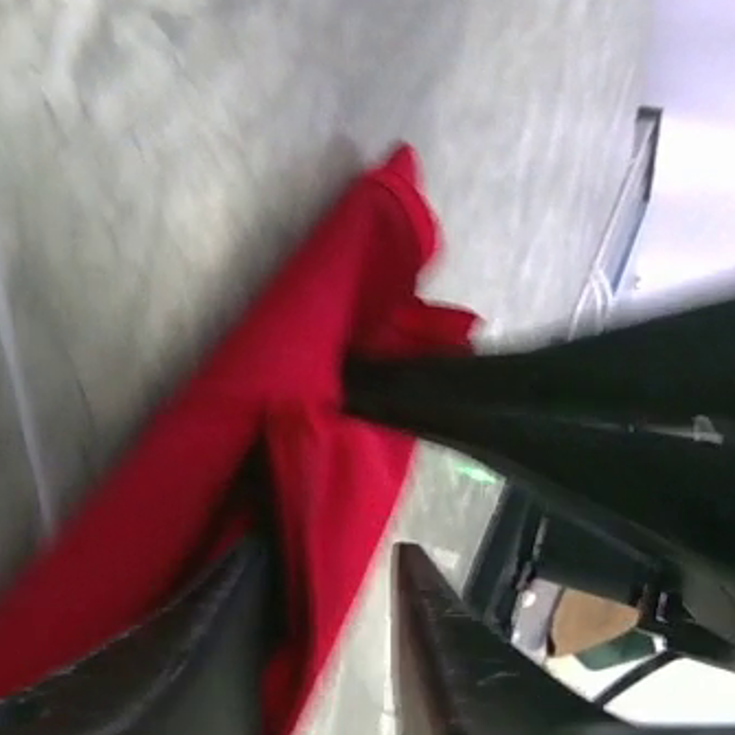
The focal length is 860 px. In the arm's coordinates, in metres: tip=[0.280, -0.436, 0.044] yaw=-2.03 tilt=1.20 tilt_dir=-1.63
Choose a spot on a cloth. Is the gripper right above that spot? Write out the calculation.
Cloth: pixel (174, 505)
Going straight down, the gripper lands at: (305, 550)
Error right in the picture ≈ -0.022 m
Error up in the picture ≈ 0.019 m
Picture right, in the arm's axes = (cos(yaw), sin(yaw)) = (cos(-2.03), sin(-2.03)) = (-0.443, -0.896)
Picture up, in the arm's axes = (-sin(yaw), cos(yaw)) = (0.896, -0.443)
Move = error right × picture right + error up × picture up = -0.022 × (-0.443, -0.896) + 0.019 × (0.896, -0.443) = (0.027, 0.011) m
New position = tip + move = (0.280, -0.436) + (0.027, 0.011) = (0.307, -0.425) m
Length of the move = √(0.027² + 0.011²) = 0.029 m
Lined up (within 0.02 m)? 0.029 ≥ 0.02, so no
